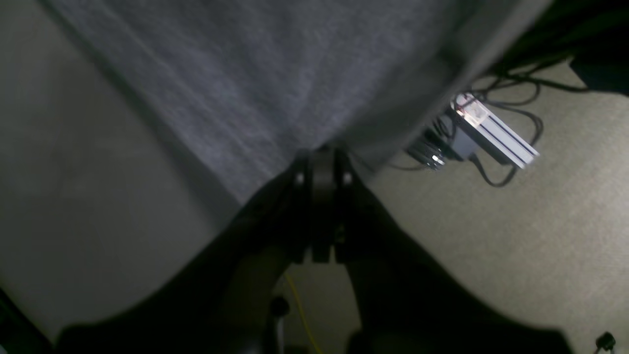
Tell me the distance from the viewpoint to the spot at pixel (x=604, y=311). 36.1 inches
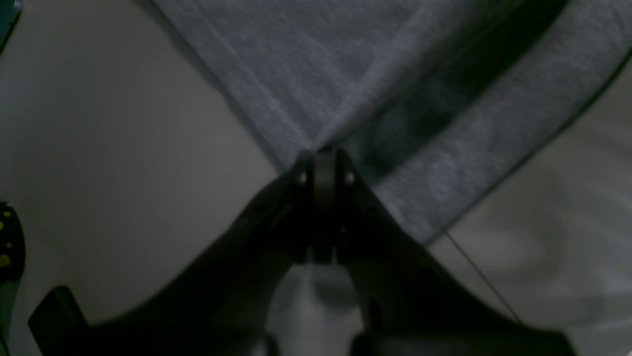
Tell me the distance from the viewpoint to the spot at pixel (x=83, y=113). 8.4 inches
